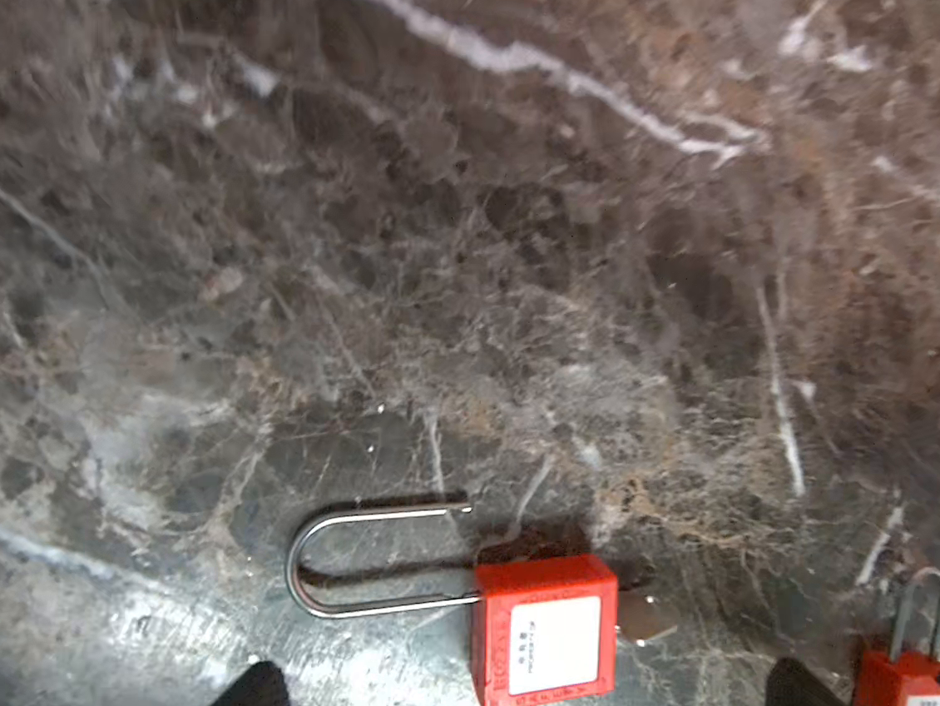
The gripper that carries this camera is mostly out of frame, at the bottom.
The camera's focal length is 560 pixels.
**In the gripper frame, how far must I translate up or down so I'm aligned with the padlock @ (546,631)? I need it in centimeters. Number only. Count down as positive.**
6.3

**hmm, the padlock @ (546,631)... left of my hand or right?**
right

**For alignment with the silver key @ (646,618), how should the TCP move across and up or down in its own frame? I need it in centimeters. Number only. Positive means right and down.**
[5.0, 8.9]

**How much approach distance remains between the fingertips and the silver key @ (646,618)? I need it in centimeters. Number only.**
9.1

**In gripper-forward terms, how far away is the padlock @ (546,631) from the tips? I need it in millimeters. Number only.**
64

